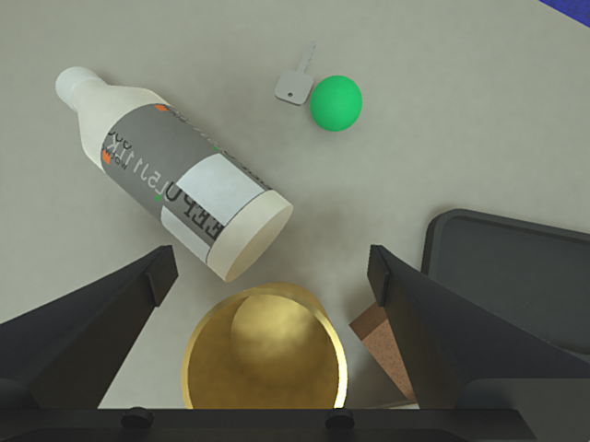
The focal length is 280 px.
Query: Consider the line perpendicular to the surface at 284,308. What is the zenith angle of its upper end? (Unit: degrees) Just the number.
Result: 0
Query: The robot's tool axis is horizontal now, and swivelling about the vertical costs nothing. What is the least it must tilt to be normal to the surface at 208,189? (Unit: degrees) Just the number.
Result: 81
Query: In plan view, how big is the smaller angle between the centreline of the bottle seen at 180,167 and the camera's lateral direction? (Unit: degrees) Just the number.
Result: 40
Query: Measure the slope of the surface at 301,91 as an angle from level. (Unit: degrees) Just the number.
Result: 0
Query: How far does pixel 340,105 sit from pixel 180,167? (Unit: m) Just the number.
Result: 0.112
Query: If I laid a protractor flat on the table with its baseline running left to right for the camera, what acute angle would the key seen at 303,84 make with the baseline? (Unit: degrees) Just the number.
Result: 68
